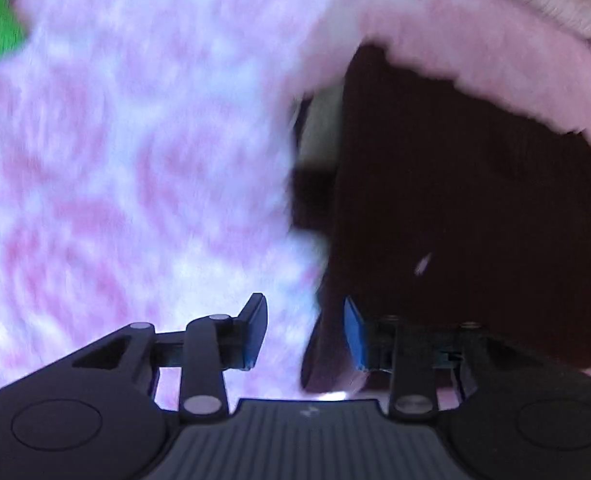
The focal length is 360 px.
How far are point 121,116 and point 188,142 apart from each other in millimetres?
62

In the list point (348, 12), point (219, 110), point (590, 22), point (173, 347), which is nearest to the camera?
point (173, 347)

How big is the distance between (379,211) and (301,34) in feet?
0.669

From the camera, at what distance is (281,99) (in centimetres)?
28.0

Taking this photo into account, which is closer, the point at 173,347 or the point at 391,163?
the point at 173,347

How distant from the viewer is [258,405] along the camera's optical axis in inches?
2.52

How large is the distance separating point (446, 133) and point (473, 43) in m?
0.225

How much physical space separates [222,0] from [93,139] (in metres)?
0.200

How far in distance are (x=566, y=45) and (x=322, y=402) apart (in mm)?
768

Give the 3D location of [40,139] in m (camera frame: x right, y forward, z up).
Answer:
(-0.204, 0.225, 0.075)

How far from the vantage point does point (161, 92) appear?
0.259 m

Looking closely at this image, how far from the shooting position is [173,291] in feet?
0.708

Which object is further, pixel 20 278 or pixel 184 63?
pixel 184 63

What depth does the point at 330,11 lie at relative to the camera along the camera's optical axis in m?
0.334

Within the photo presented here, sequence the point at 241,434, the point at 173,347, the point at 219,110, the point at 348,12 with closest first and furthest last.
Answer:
the point at 241,434 → the point at 173,347 → the point at 219,110 → the point at 348,12

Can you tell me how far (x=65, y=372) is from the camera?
6.5 cm

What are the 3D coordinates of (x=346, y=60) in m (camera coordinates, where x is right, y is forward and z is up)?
(0.048, 0.313, 0.172)

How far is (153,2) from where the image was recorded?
28.8 cm

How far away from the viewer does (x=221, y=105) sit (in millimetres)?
266

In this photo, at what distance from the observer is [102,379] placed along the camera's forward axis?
0.214 feet

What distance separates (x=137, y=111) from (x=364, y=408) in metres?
0.266

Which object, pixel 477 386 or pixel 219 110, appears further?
pixel 219 110

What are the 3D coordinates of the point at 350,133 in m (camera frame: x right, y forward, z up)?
(0.039, 0.246, 0.075)
